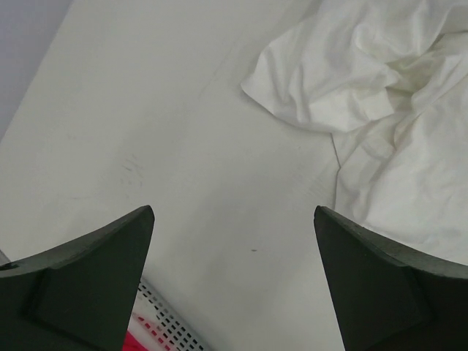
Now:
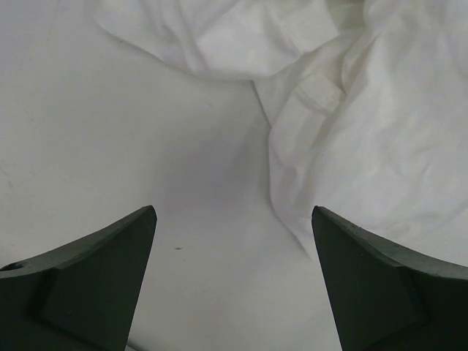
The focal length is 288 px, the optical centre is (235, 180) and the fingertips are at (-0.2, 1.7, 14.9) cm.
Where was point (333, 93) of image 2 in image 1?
[388, 147]
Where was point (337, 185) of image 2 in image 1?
[388, 206]
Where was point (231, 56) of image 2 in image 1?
[326, 116]
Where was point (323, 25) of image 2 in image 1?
[385, 106]
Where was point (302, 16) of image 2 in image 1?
[372, 100]
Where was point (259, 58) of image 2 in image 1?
[343, 120]
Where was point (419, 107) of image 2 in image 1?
[445, 159]
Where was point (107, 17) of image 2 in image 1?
[248, 86]
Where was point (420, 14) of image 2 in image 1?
[444, 105]
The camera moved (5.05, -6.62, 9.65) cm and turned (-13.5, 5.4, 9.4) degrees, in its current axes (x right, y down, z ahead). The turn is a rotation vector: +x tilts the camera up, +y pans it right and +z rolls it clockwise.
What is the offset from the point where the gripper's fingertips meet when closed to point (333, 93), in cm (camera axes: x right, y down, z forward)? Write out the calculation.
In image 1: (388, 147)
Lens distortion: small
Corrected for the turn = (388, 147) rotated by (13.5, -5.4, -9.4) degrees = (350, 55)
Parallax in y = 55 - 93 = -38 px
Pixels from centre = 55 - 180 = -125 px
Depth = (focal length * move down - pixels from centre * move ahead) / parallax = (288 * (-6.62) - (-125) * 9.65) / (-38) = (-1906.56 - (-1206.25)) / (-38) = -700.31 / (-38) = 18.4 cm
Right of the camera = (x - centre x) * depth / focal length = (333 - 235) * 18.4 / 288 = 6.3 cm
Down from the camera = (y - centre y) * depth / focal length = (93 - 180) * 18.4 / 288 = -5.6 cm
Offset = (right, down, depth) - fingertips = (6.3, -5.6, 18.4) - (-0.2, 1.7, 14.9) = (6.5, -7.3, 3.5) cm
Between the fingers? no
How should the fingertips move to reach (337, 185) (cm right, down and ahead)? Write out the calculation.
In image 1: (388, 206)
Lens distortion: small
Corrected for the turn = (388, 206) rotated by (13.5, -5.4, -9.4) degrees = (354, 116)
Parallax in y = 116 - 185 = -69 px
Pixels from centre = 116 - 180 = -64 px
Depth = (focal length * move down - pixels from centre * move ahead) / parallax = (288 * (-6.62) - (-64) * 9.65) / (-69) = (-1906.56 - (-617.6)) / (-69) = -1288.96 / (-69) = 18.7 cm
Right of the camera = (x - centre x) * depth / focal length = (337 - 235) * 18.7 / 288 = 6.6 cm
Down from the camera = (y - centre y) * depth / focal length = (185 - 180) * 18.7 / 288 = 0.3 cm
Offset = (right, down, depth) - fingertips = (6.6, 0.3, 18.7) - (-0.2, 1.7, 14.9) = (6.8, -1.4, 3.8) cm
Between the fingers? no
